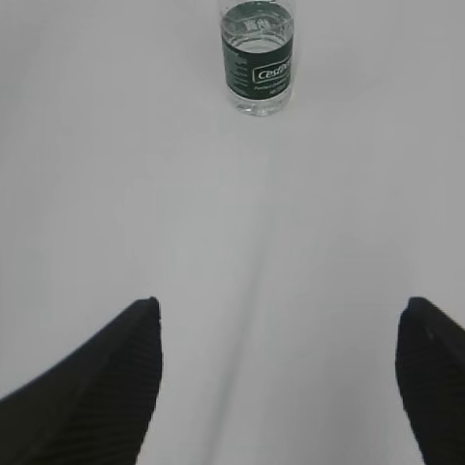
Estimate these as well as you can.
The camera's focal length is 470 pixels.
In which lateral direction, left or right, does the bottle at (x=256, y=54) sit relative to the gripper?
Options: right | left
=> left
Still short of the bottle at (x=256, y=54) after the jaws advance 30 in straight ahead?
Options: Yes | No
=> No
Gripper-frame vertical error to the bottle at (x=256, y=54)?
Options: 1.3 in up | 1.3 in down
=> 1.3 in up
